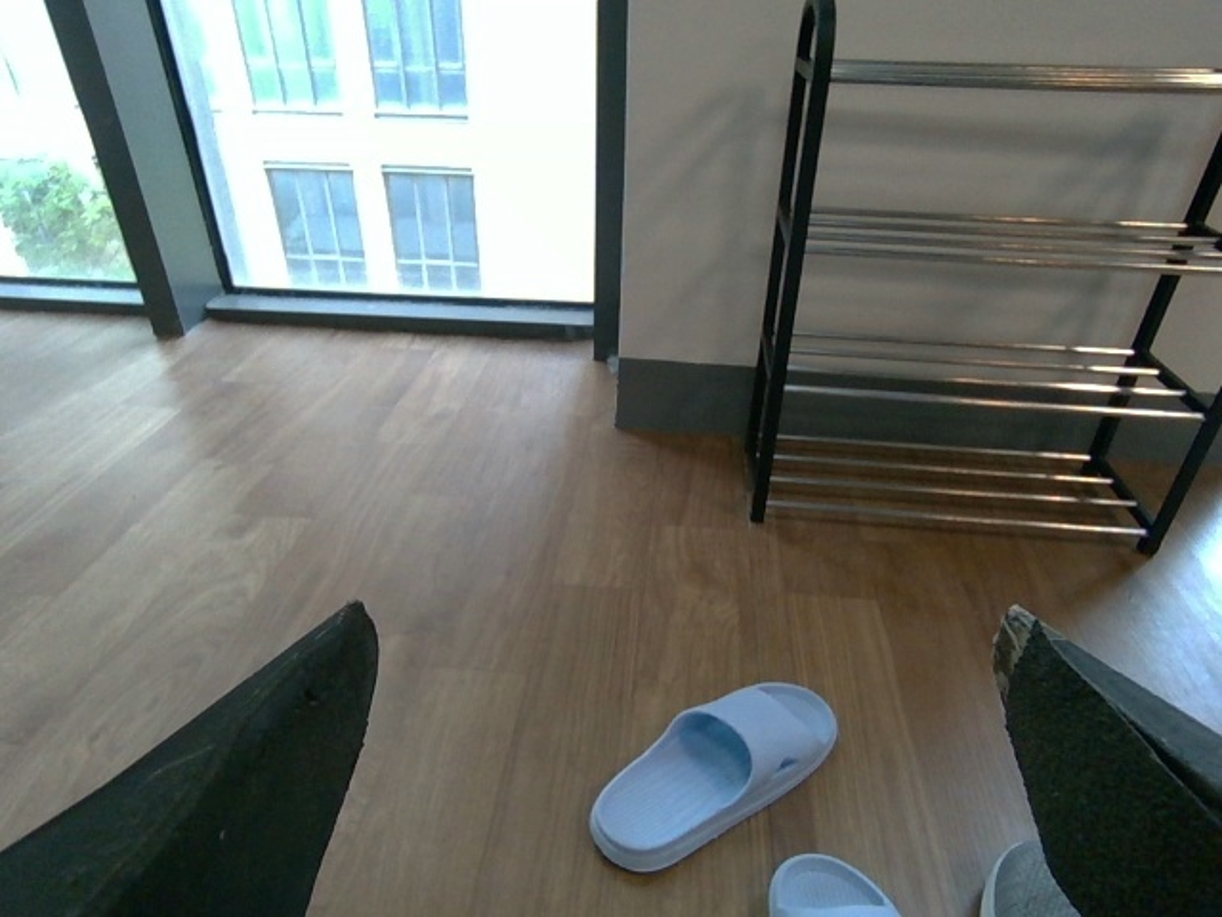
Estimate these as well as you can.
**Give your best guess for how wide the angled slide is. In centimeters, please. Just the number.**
9.7

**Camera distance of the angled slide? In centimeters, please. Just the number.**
63.4

